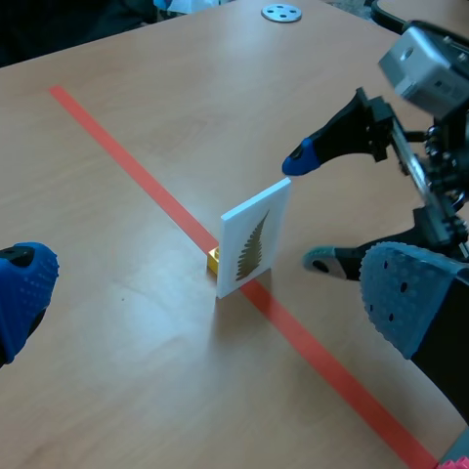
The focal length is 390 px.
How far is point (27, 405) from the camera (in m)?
0.28
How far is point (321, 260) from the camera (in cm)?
26.4
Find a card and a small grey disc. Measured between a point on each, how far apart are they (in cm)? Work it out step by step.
Card: pixel (250, 227), depth: about 28.5 cm
Small grey disc: pixel (277, 14), depth: about 68.7 cm
Difference in the image plane: about 42.0 cm
Depth difference = 68.7 - 28.5 = 40.2 cm
Straight-line distance = sqrt(difference in the image plane^2 + depth difference^2) = sqrt(42.0^2 + 40.2^2) = 58.1 cm
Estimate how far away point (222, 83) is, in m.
0.54
